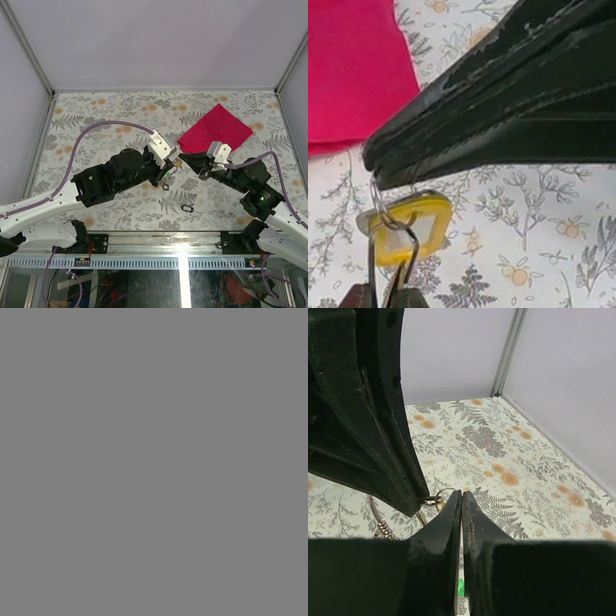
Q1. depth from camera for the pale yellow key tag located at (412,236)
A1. 0.147 m

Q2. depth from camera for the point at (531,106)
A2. 0.117 m

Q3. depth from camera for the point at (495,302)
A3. 0.421 m

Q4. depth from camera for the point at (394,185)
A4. 0.136 m

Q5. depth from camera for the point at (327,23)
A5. 0.513 m

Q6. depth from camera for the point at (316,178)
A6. 0.460 m

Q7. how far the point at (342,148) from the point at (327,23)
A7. 0.121 m

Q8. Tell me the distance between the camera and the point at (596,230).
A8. 0.456 m

